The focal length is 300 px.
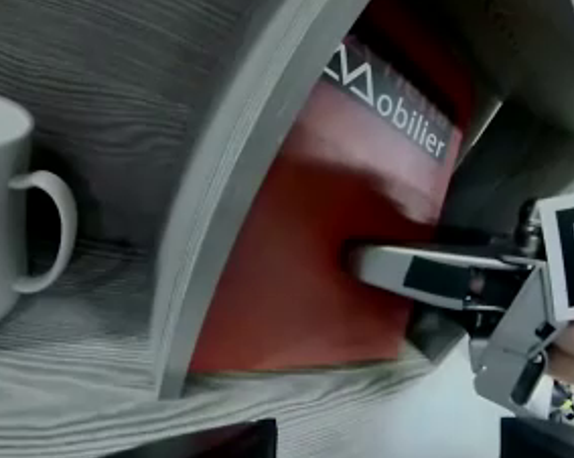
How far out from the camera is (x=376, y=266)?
0.179 meters

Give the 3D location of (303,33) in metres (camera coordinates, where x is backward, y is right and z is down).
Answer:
(-0.086, 0.002, -0.057)

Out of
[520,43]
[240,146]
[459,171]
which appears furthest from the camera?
[459,171]

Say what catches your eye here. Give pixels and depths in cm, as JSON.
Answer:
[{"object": "book", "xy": [299, 258], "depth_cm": 18.7}, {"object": "upright divider", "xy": [349, 11], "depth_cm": 8.3}]

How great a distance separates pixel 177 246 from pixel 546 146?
31.3cm

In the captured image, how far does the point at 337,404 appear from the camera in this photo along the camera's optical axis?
0.186 metres

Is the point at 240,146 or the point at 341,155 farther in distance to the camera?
the point at 341,155

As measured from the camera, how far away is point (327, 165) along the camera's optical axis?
185 mm

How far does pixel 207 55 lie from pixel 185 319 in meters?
0.162

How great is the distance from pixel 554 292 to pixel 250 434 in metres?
0.148

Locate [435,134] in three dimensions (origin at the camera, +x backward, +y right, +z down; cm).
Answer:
(-21.7, 11.0, -7.8)

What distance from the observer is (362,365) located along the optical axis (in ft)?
0.760

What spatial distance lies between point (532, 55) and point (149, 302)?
30.7 cm

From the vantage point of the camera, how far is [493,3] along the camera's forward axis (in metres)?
0.140

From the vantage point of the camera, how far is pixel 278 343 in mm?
190

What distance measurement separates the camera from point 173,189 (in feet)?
0.649

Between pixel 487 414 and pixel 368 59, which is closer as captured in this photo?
pixel 368 59

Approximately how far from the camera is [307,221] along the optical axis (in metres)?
0.186
